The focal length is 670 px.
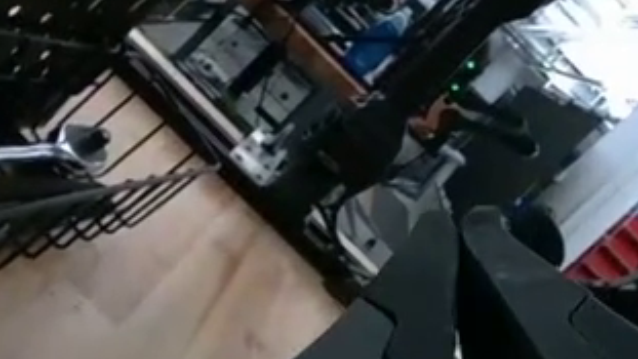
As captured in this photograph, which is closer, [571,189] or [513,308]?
[513,308]

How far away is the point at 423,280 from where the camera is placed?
79 mm

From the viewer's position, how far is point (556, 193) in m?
4.893

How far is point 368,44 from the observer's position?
2163 mm

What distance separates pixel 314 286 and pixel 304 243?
63 millimetres

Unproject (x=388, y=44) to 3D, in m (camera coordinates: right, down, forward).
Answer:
(0.234, -0.450, 2.175)

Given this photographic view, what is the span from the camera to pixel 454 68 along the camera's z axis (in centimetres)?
69.7

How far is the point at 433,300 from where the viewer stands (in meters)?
0.074

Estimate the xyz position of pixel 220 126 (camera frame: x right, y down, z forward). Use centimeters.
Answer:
(-11.5, -6.5, 81.0)

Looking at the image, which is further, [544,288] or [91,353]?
[91,353]

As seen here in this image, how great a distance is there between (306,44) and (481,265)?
1.974 m

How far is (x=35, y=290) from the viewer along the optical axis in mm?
386

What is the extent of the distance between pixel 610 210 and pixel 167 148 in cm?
470.2

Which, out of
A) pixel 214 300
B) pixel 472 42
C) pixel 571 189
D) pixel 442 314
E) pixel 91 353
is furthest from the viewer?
pixel 571 189

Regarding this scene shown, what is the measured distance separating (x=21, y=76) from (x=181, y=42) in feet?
9.156

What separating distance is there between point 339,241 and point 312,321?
0.171m

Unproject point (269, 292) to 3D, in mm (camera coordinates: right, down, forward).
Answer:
(-41, 99, 609)

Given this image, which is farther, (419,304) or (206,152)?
(206,152)

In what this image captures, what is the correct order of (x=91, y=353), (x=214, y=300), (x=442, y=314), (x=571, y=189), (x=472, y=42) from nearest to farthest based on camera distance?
1. (x=442, y=314)
2. (x=91, y=353)
3. (x=214, y=300)
4. (x=472, y=42)
5. (x=571, y=189)

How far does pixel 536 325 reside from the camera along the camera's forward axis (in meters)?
0.067

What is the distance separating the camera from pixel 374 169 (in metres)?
0.709

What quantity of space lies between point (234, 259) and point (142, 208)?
0.353 ft

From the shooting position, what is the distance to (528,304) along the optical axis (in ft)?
0.236
